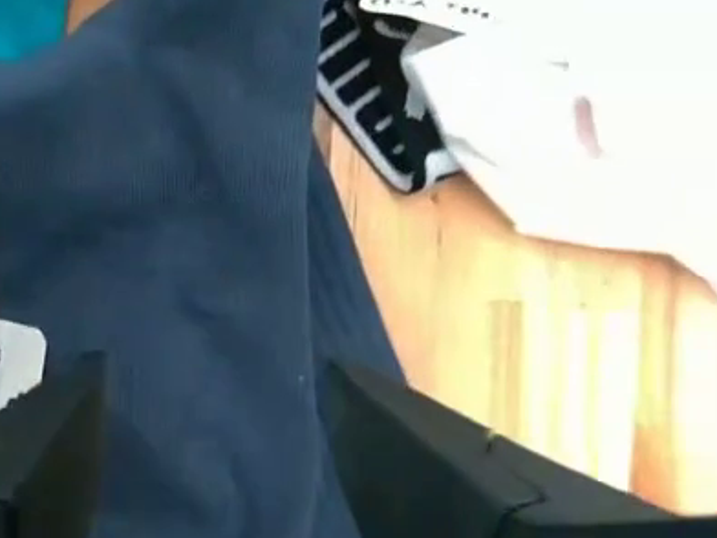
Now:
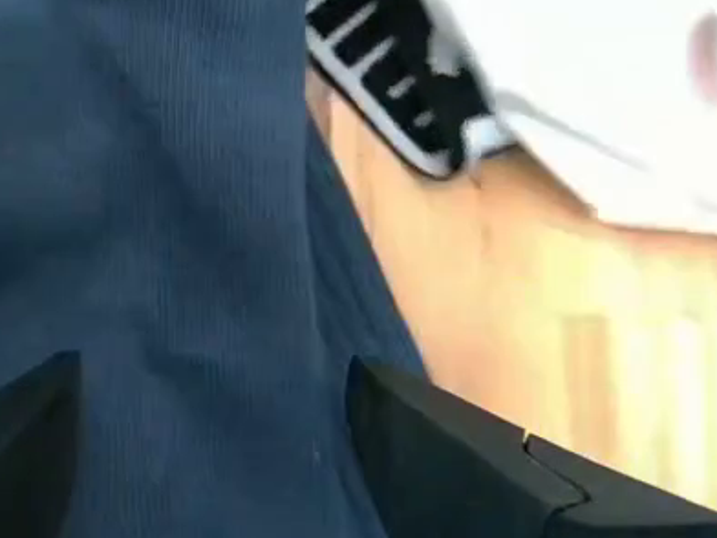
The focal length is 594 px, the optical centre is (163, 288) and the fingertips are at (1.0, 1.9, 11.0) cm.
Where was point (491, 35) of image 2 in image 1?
[450, 94]
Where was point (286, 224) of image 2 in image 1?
[291, 218]
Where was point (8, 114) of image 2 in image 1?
[99, 124]
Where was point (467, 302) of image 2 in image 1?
[420, 285]
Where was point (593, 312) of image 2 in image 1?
[513, 300]
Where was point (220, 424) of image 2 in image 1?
[232, 359]
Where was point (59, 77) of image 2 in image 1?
[138, 100]
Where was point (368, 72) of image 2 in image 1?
[360, 110]
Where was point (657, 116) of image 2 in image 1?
[554, 162]
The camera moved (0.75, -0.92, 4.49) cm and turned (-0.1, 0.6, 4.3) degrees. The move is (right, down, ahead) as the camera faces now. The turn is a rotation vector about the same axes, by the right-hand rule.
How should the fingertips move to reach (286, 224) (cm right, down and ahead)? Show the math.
Same point in image 1: (291, 218)
Lens distortion: small
With the camera's turn undone = (291, 218) rotated by (0.1, -0.6, -4.3) degrees = (279, 208)
Shift in y = 208 - 224 = -16 px
Pixels from centre = 208 - 288 = -80 px
Depth = (focal length * move down - pixels from centre * move ahead) / shift = (594 * (-0.92) - (-80) * 4.49) / (-16) = (-546.48 - (-359.2)) / (-16) = -187.28 / (-16) = 11.7 cm
Right of the camera = (x - centre x) * depth / focal length = (286 - 163) * 11.7 / 594 = 2.4 cm
Down from the camera = (y - centre y) * depth / focal length = (224 - 288) * 11.7 / 594 = -1.3 cm
Offset = (right, down, depth) - fingertips = (2.4, -1.3, 11.7) - (1.0, 1.9, 11.0) = (1.4, -3.2, 0.7) cm
Is that point where the fingertips would close? no
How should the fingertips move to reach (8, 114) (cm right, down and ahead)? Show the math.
Same point in image 1: (99, 124)
Lens distortion: small
With the camera's turn undone = (99, 124) rotated by (0.1, -0.6, -4.3) degrees = (80, 128)
Shift in x = 80 - 8 = 72 px
Pixels from centre = 80 - 163 = -83 px
Depth = (focal length * move right - pixels from centre * move ahead) / shift = (594 * 0.75 - (-83) * 4.49) / 72 = (445.5 - (-372.67)) / 72 = 818.17 / 72 = 11.4 cm
Right of the camera = (x - centre x) * depth / focal length = (8 - 163) * 11.4 / 594 = -3.0 cm
Down from the camera = (y - centre y) * depth / focal length = (114 - 288) * 11.4 / 594 = -3.3 cm
Offset = (right, down, depth) - fingertips = (-3.0, -3.3, 11.4) - (1.0, 1.9, 11.0) = (-4.0, -5.2, 0.4) cm
Is that point where the fingertips would close? no
